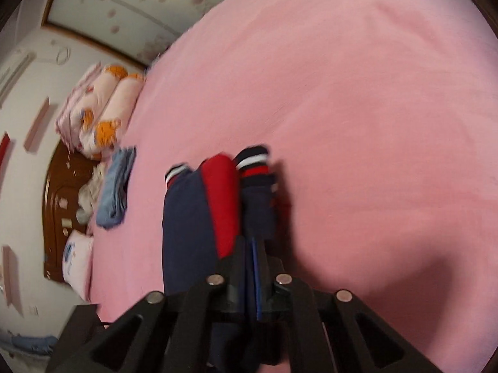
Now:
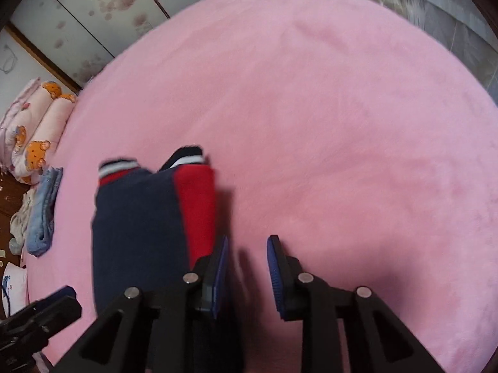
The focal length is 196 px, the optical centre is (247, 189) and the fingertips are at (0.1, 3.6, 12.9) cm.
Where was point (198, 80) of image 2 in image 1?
[281, 67]
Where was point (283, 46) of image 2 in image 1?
[369, 32]
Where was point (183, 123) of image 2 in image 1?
[269, 116]
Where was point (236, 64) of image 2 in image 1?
[322, 51]
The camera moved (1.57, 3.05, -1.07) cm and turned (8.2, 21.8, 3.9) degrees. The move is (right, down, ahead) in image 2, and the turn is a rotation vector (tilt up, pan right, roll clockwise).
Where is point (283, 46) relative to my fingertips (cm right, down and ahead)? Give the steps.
Match in image 1: (369, 32)
Lens distortion: too large to triangulate
Depth by eye ≈ 20.5 cm
Right of the camera ≈ 4.7 cm
Down from the camera ≈ -18.8 cm
Offset = (right, down, depth) - fingertips = (4.7, -18.8, 20.5) - (0.1, 3.6, 12.9) = (4.6, -22.4, 7.6) cm
If I closed now, would that point be between the fingertips? no
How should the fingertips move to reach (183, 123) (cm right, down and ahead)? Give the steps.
Match in image 1: (269, 116)
Lens distortion: too large to triangulate
Depth by eye ≈ 21.4 cm
Right of the camera ≈ -7.6 cm
Down from the camera ≈ -7.9 cm
Offset = (right, down, depth) - fingertips = (-7.6, -7.9, 21.4) - (0.1, 3.6, 12.9) = (-7.7, -11.5, 8.5) cm
If I closed now, would that point be between the fingertips? no
